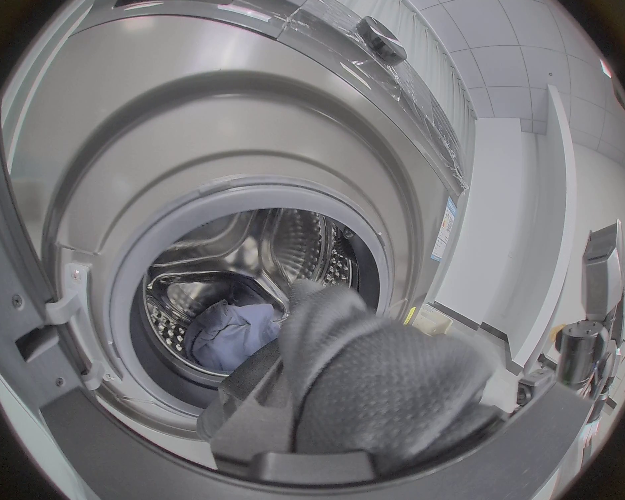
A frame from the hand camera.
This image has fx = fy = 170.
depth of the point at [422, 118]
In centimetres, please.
15.4 centimetres from the camera.
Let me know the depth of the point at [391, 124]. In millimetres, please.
The point at [391, 124] sits about 143 millimetres away.
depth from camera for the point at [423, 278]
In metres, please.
0.279 metres.
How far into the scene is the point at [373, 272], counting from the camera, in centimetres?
21.4 centimetres from the camera.
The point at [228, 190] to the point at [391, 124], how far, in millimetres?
Looks like 167 millimetres.
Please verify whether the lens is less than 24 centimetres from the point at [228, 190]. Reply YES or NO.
YES
